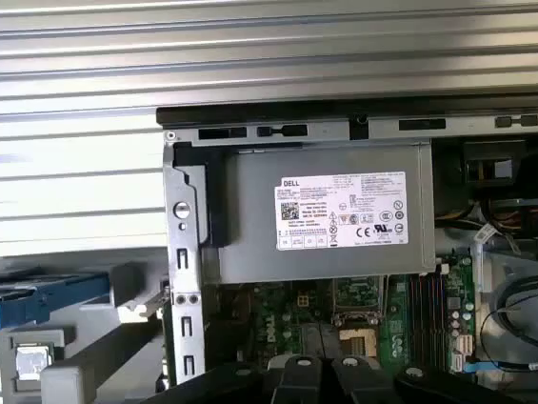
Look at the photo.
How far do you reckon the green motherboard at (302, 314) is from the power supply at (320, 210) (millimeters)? Roughly 174 millimeters.
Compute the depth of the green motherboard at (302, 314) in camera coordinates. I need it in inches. Roughly 14.5 inches.
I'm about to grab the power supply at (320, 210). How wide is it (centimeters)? Roughly 7.7 centimeters.
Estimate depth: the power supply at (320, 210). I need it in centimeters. Roughly 22.2 centimeters.
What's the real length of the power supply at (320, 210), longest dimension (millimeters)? Roughly 121 millimeters.
